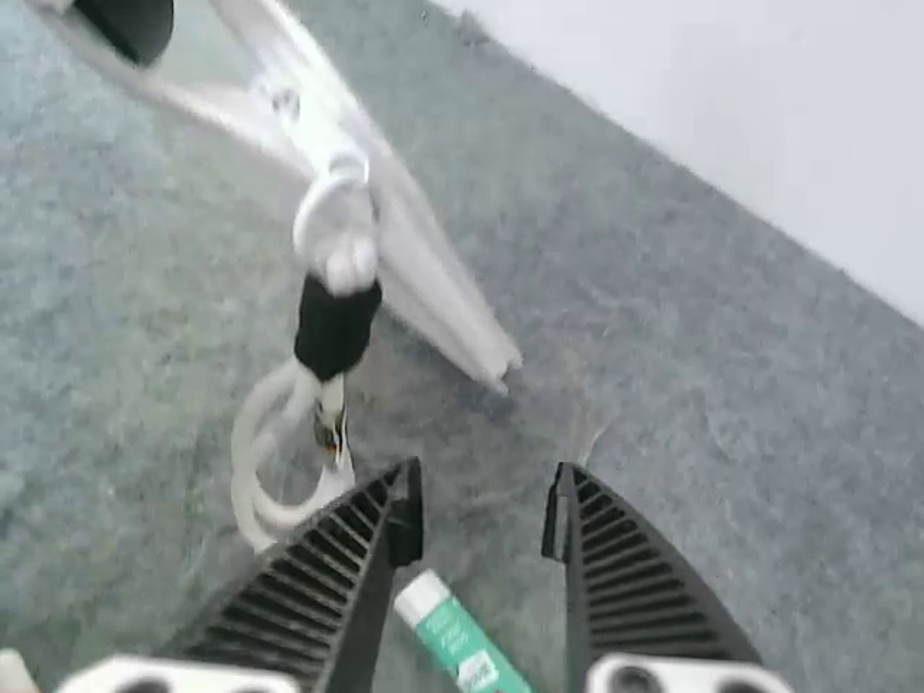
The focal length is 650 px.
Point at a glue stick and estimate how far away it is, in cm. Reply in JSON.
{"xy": [449, 641], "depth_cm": 24.4}
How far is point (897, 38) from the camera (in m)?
0.312
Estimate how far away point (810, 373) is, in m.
0.346
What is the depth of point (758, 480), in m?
0.305
